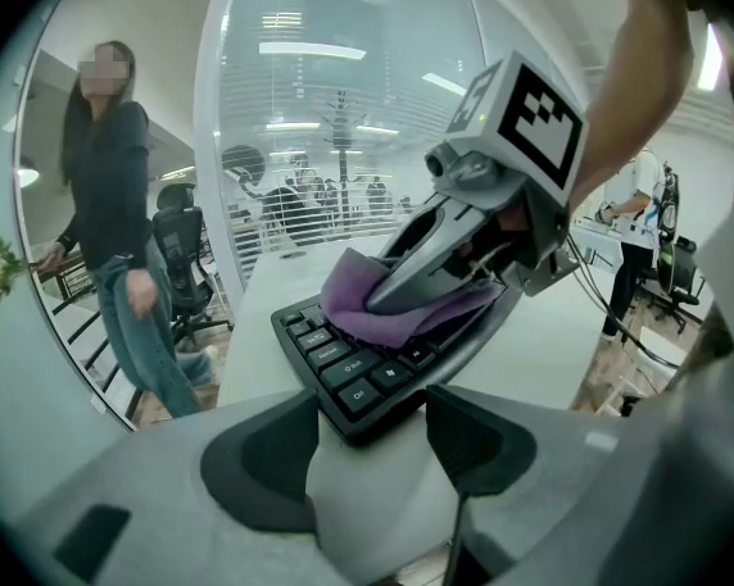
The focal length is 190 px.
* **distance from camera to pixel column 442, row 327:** 151 millimetres
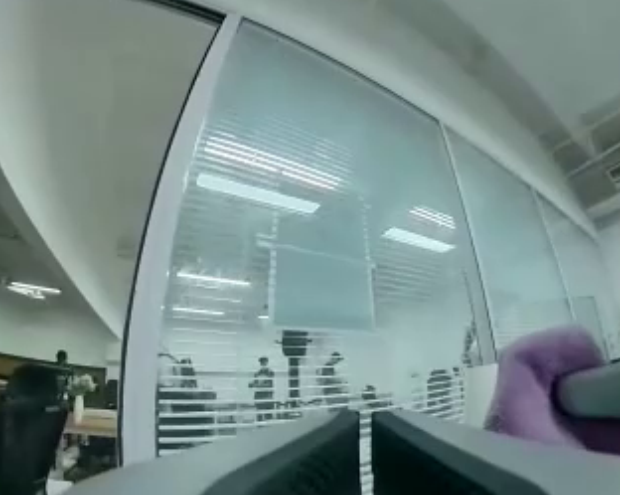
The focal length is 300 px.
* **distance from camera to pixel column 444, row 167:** 1255 millimetres
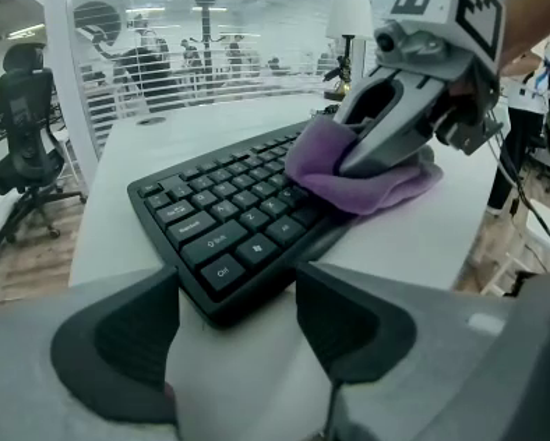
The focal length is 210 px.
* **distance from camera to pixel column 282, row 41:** 521 millimetres
